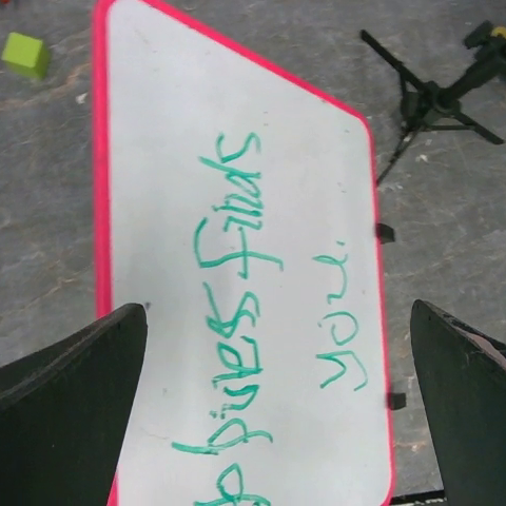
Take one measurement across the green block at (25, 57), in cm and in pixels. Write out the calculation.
Actual size ≈ 3.1 cm
Edge pixels: (21, 73), (31, 37)
Size in the image = √((31 - 21)² + (73 - 37)²) = 37 px
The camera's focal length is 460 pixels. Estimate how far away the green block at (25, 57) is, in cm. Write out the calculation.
Depth = focal length · actual size / size in the image = 460 · 3.1 / 37 = 38.5 cm
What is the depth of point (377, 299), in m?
0.412
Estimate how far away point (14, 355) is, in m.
0.375
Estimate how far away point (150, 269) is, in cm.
22.0
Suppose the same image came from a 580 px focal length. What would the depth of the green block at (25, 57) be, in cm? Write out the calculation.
Depth = focal length · actual size / size in the image = 580 · 3.1 / 37 = 48.6 cm
